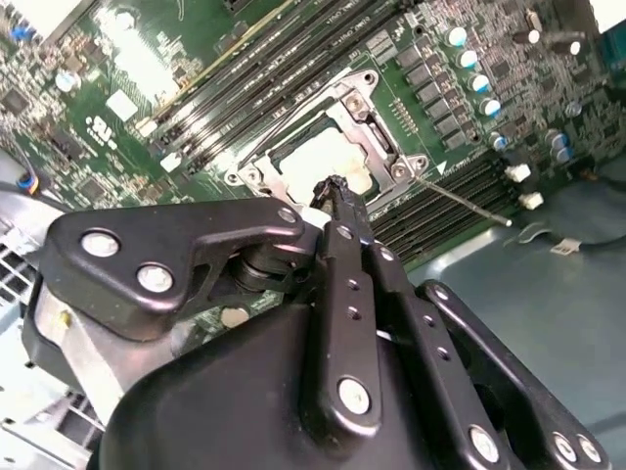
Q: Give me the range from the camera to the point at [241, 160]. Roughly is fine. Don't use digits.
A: Twenty-two centimetres
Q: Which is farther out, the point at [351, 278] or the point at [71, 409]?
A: The point at [71, 409]
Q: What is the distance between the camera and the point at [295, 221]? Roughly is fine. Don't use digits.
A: Twelve centimetres
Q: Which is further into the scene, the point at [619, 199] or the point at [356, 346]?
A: The point at [619, 199]
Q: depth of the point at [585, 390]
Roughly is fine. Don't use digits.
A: Fifteen centimetres
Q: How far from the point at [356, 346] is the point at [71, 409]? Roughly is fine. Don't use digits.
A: Twenty-four centimetres
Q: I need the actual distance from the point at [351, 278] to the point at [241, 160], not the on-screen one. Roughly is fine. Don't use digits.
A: Fourteen centimetres
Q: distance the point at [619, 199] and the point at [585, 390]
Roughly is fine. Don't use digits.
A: Eleven centimetres
